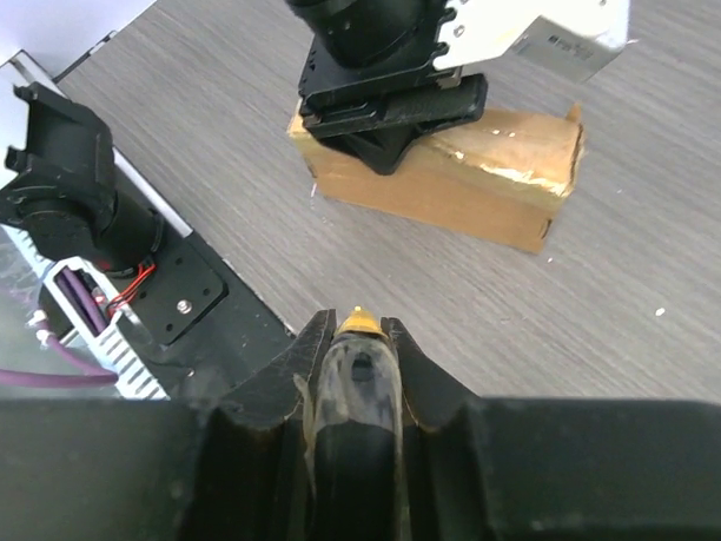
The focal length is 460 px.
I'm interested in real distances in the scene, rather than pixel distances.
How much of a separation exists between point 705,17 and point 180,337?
51.3 cm

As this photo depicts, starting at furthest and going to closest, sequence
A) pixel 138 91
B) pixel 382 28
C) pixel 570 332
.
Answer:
pixel 138 91 > pixel 570 332 > pixel 382 28

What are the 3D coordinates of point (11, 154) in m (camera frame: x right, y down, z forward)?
(-0.192, -0.063, 0.253)

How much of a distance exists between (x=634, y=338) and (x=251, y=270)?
11.43 inches

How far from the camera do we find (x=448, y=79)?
20.2 centimetres

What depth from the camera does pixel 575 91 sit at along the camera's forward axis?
0.39 m

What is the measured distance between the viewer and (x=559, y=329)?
0.32m

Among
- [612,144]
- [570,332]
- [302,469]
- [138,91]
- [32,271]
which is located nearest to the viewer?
[302,469]

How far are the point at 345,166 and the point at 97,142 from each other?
0.17m

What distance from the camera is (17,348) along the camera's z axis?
39.4 cm

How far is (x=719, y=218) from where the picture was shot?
329 mm

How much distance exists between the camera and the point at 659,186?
0.34 meters

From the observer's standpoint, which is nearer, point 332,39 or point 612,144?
point 332,39

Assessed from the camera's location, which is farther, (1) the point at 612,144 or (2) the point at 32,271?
(2) the point at 32,271

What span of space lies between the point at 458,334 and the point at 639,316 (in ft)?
0.41

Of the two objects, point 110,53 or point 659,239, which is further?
point 110,53

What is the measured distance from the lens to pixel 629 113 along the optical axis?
37.0 cm

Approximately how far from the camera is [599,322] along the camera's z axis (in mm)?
320

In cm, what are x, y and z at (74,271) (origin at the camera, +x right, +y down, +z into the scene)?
(-25.9, 0.1, 41.7)

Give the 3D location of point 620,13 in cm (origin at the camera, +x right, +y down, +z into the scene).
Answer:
(9.8, -9.7, 17.1)

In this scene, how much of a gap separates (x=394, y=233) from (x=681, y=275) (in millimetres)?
209

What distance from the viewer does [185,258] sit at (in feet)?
1.26

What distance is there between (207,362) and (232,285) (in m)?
0.06
